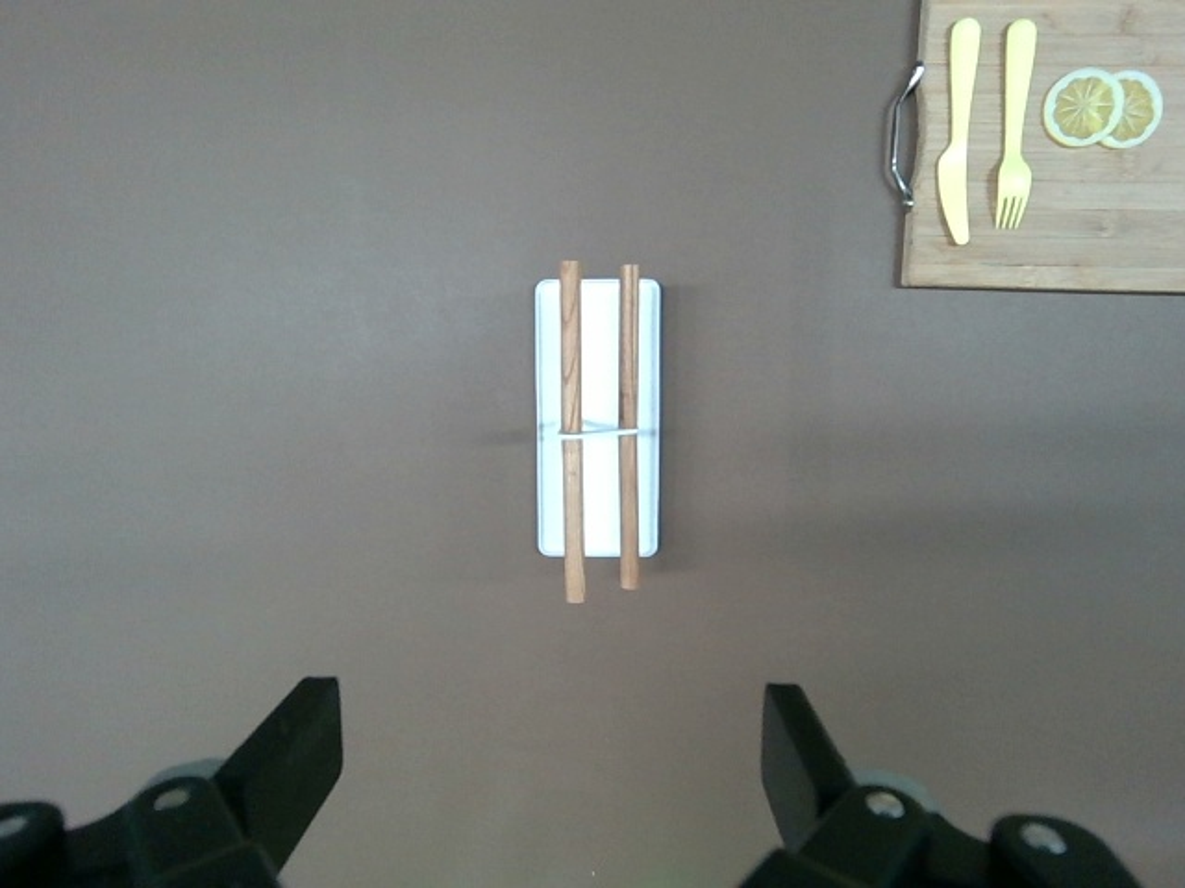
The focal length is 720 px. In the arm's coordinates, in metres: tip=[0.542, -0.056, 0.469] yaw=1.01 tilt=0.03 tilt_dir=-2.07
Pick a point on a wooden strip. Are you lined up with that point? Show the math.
Wooden strip: at (569, 269)
Spot straight below the gripper: (601, 482)
Gap right in the image ~ -0.016 m
Gap up in the image ~ 0.157 m
Image right, in the arm's axes = (cos(yaw), sin(yaw)) = (cos(1.01), sin(1.01)) = (0.532, 0.847)
Image up, in the arm's axes = (-sin(yaw), cos(yaw)) = (-0.847, 0.532)
Move = gap right * image right + gap up * image up = -0.016 * (0.532, 0.847) + 0.157 * (-0.847, 0.532) = (-0.141, 0.070) m
Target = tip + move = (0.542, -0.056) + (-0.141, 0.070) = (0.401, 0.014) m
Length of the move = sqrt((-0.141)**2 + 0.070**2) = 0.157 m
Lined up (within 0.02 m)? 0.157 >= 0.02, so no
